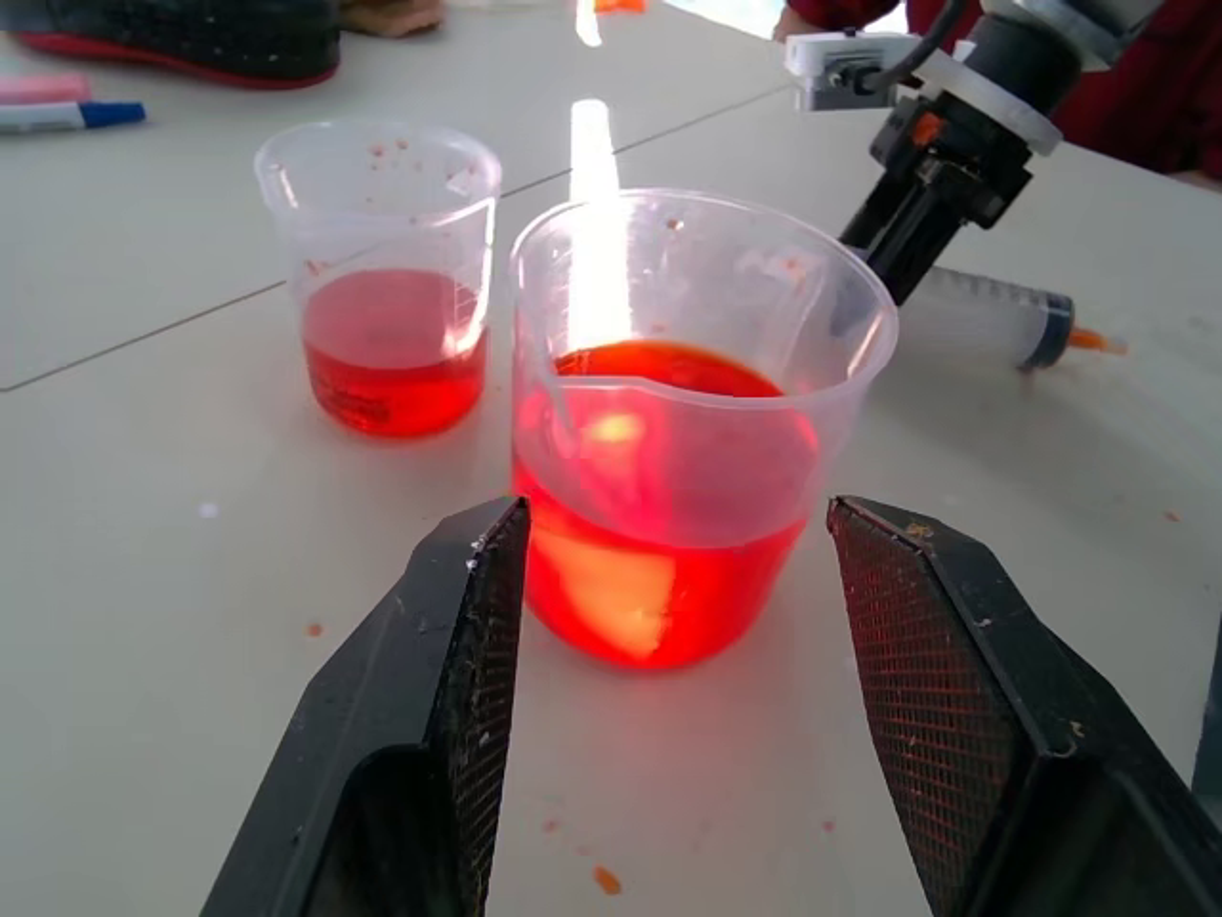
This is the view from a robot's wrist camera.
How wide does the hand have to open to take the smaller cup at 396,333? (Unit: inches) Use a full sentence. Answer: The real-world width of the smaller cup at 396,333 is close to 2.5 inches.
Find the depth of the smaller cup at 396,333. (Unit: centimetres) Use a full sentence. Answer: The camera is separated from the smaller cup at 396,333 by 24.9 centimetres.
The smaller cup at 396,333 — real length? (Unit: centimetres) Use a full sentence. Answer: The length of the smaller cup at 396,333 is about 10.9 centimetres.
